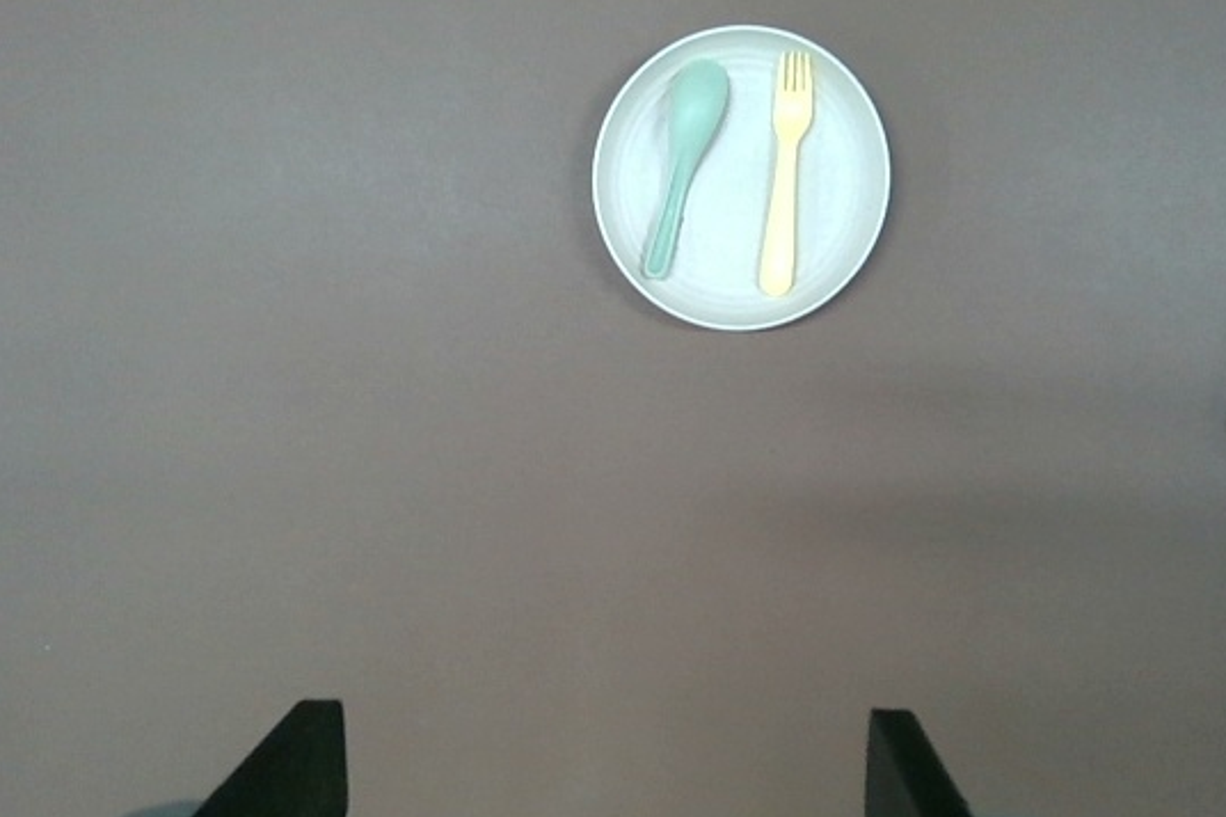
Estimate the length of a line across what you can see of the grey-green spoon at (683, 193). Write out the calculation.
True size ~ 13.9 cm
Edges: (671, 267), (705, 59)
Size in the image = sqrt((705 - 671)**2 + (267 - 59)**2) = 211 px
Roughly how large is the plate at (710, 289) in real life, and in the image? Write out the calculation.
True size ~ 20.3 cm
Edges: (741, 26), (741, 330)
Size in the image = 330 - 26 = 304 px
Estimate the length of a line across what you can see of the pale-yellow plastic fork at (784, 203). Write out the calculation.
True size ~ 16.4 cm
Edges: (777, 296), (798, 50)
Size in the image = sqrt((798 - 777)**2 + (296 - 50)**2) = 247 px
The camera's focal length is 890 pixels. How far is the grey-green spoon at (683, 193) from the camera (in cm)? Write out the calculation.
Distance = focal length * true size / size in the image = 890 * 13.9 / 211 = 58.6 cm
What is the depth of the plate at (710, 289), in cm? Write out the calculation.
Distance = focal length * true size / size in the image = 890 * 20.3 / 304 = 59.4 cm
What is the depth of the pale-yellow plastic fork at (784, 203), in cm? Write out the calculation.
Distance = focal length * true size / size in the image = 890 * 16.4 / 247 = 59.1 cm
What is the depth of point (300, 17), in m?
0.60
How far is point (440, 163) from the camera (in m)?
0.62
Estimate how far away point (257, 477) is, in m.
0.66
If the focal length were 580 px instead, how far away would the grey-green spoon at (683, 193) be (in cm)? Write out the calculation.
Distance = focal length * true size / size in the image = 580 * 13.9 / 211 = 38.2 cm
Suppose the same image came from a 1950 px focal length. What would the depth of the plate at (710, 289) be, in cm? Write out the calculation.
Distance = focal length * true size / size in the image = 1950 * 20.3 / 304 = 130.2 cm
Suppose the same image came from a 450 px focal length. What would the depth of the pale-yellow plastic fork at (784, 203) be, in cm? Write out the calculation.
Distance = focal length * true size / size in the image = 450 * 16.4 / 247 = 29.9 cm
